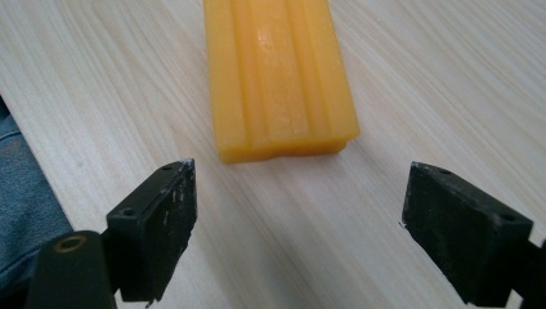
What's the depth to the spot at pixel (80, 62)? 0.167 metres
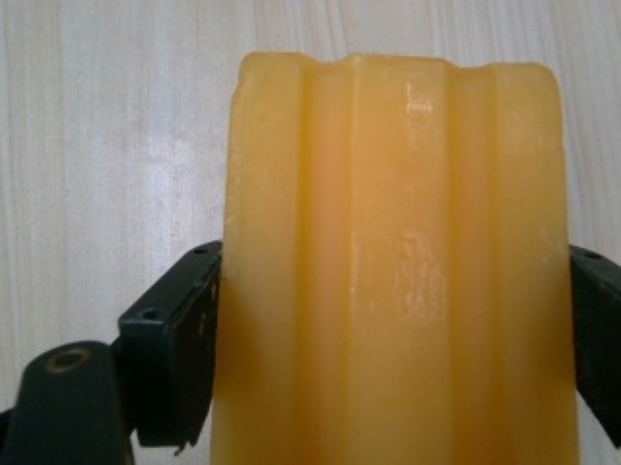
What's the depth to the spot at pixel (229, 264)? 0.084 metres
